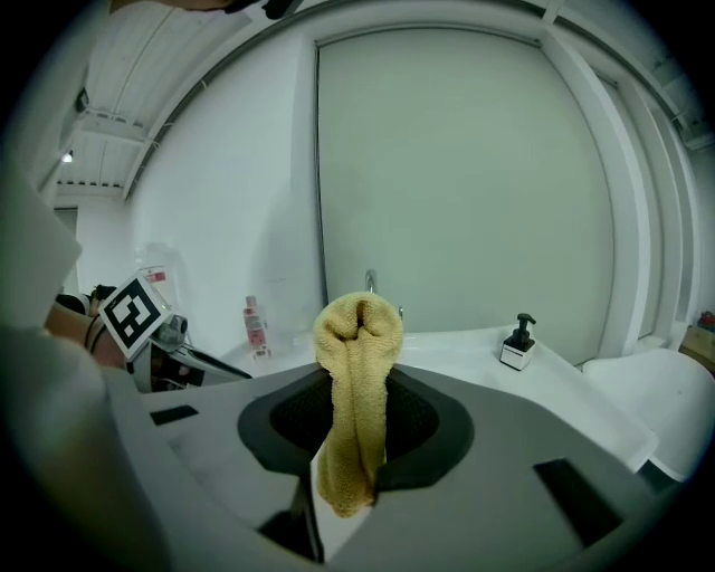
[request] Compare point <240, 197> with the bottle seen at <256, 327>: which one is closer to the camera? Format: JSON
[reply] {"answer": "bottle seen at <256, 327>"}
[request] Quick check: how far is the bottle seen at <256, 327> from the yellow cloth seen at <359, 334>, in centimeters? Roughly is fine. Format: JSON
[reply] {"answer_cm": 52}
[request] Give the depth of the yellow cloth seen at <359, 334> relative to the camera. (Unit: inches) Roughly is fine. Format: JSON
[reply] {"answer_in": 4}
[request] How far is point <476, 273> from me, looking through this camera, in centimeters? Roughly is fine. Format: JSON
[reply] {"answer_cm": 57}
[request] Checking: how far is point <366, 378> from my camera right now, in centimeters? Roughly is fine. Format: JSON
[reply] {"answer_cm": 8}
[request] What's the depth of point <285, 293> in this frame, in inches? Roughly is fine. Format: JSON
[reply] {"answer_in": 23}
